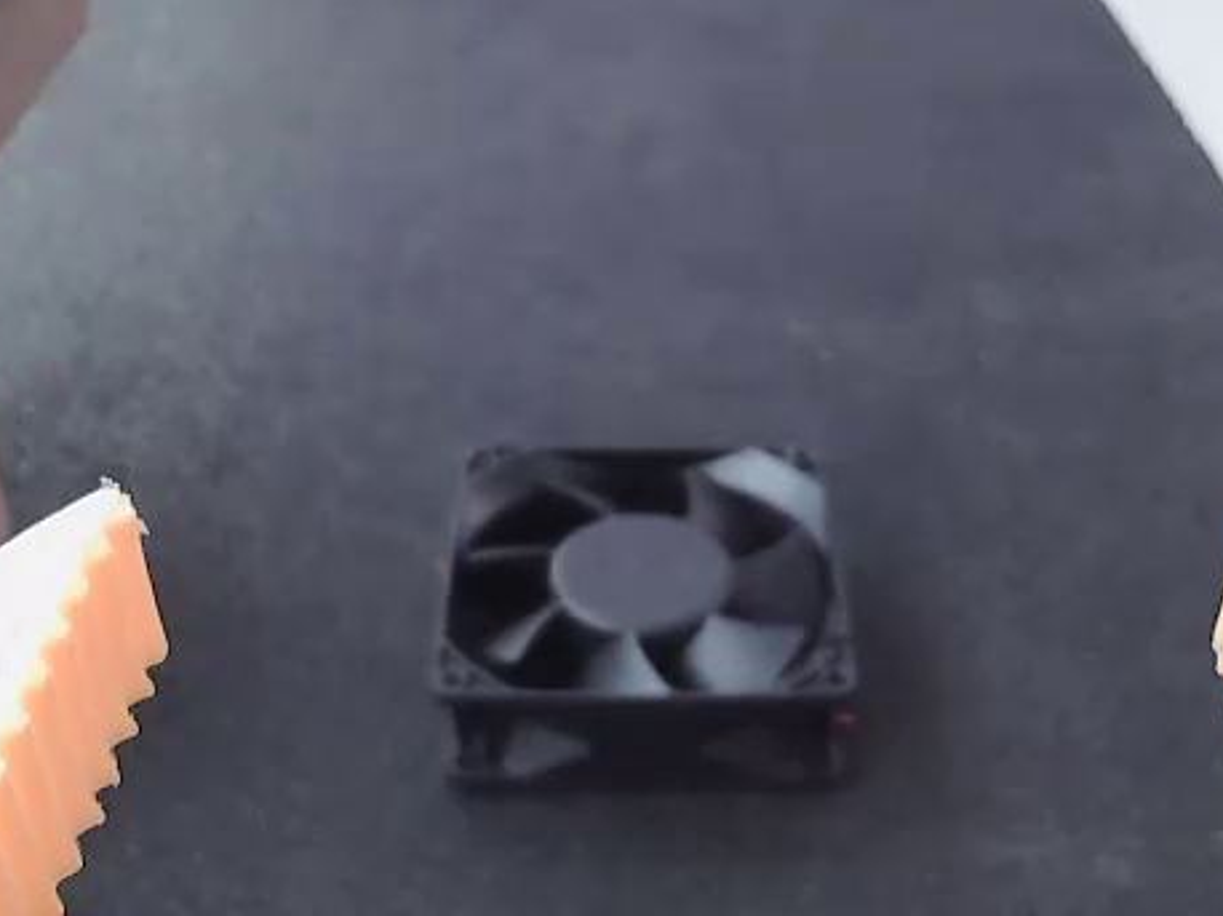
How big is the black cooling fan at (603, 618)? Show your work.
True span ≈ 9.3 cm
Opposite edges: (444, 618), (847, 618)
Span in pixels = 847 − 444 = 403 px
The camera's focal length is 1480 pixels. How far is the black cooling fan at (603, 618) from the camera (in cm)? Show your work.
Distance = focal length × true span / span in pixels = 1480 × 9.3 / 403 = 34.2 cm
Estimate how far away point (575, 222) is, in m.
0.556
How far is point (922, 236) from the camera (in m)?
0.554
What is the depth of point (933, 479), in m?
0.426
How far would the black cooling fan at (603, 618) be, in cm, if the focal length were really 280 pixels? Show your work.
Distance = focal length × true span / span in pixels = 280 × 9.3 / 403 = 6.5 cm
